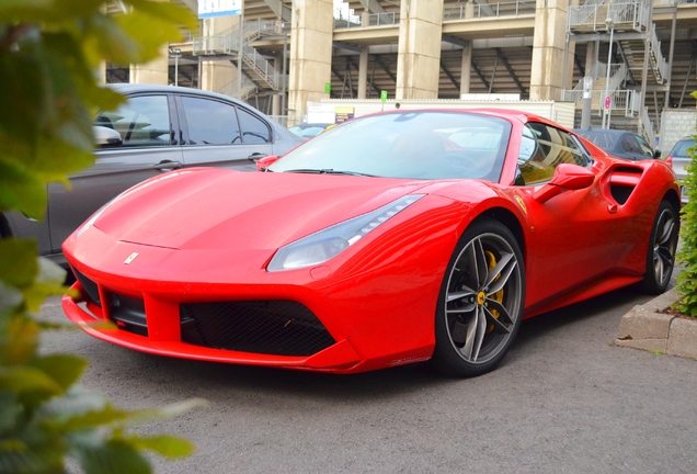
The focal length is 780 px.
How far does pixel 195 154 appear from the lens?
18.6 ft

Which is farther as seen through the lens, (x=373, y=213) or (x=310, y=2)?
(x=310, y=2)

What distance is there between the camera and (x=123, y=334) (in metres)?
2.95

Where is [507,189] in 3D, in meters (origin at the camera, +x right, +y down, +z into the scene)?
(0.74, -0.22, 3.62)

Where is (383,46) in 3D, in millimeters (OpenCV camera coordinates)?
(1936, -10665, 43656)

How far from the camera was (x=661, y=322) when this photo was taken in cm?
389

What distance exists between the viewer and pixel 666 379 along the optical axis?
3.45 meters

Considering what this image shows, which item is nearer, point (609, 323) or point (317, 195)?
point (317, 195)

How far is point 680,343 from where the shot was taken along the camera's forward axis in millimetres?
3854

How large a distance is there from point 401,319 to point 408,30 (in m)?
34.3

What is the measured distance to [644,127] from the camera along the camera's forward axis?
2959 centimetres

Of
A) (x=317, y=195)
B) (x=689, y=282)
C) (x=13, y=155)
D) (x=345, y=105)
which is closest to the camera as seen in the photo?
(x=13, y=155)

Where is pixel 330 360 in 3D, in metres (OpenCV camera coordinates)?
(-0.06, 0.43, 2.73)

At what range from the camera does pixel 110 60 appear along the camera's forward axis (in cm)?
53

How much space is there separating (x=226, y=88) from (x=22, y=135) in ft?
145

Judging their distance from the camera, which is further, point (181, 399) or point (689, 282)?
point (689, 282)

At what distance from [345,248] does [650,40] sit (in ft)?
98.1

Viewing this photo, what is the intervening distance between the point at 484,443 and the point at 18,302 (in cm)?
223

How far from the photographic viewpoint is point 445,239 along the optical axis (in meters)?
3.03

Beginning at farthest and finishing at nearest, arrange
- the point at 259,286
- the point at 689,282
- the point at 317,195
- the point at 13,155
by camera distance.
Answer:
the point at 689,282 > the point at 317,195 > the point at 259,286 > the point at 13,155

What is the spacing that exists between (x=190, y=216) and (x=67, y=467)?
2.74 m

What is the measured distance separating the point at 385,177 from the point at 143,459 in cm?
315

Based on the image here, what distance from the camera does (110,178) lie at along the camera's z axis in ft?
16.6
